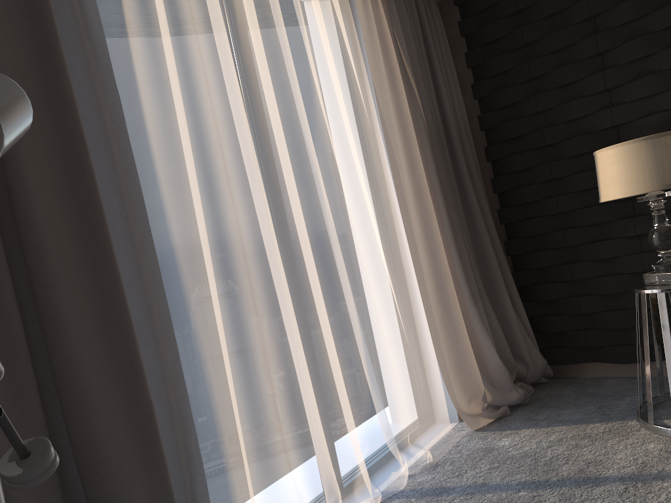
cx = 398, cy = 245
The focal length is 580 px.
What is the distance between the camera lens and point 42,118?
1357 mm

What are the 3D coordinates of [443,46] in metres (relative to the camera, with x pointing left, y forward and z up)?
(-0.28, 3.58, 1.24)

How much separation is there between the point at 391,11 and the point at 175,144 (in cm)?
177

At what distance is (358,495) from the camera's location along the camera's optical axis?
217 cm

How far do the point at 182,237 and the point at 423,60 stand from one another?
6.85 ft

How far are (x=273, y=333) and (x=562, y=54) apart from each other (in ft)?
7.53

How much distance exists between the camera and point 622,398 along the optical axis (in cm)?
296

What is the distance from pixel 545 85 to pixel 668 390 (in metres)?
1.78

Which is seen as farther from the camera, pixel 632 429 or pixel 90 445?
pixel 632 429

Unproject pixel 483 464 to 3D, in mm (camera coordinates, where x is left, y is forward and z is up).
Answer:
(-365, 2504, -951)

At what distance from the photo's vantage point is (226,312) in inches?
74.2

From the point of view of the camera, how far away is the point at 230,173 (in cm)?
196

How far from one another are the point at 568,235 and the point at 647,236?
42 cm

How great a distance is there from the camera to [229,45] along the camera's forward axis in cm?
210

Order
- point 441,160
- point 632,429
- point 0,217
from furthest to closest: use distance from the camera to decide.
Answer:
point 441,160 > point 632,429 > point 0,217

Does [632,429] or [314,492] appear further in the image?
[632,429]

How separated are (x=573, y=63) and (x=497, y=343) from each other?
161 centimetres

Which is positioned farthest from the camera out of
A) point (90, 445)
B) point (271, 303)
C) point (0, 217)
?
point (271, 303)

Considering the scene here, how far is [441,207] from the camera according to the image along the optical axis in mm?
3024

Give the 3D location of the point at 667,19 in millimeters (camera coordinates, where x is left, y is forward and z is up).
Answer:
(-1328, 2848, 1119)

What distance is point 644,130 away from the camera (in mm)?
2984

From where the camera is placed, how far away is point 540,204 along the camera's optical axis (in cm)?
342

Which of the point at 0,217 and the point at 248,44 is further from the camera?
the point at 248,44
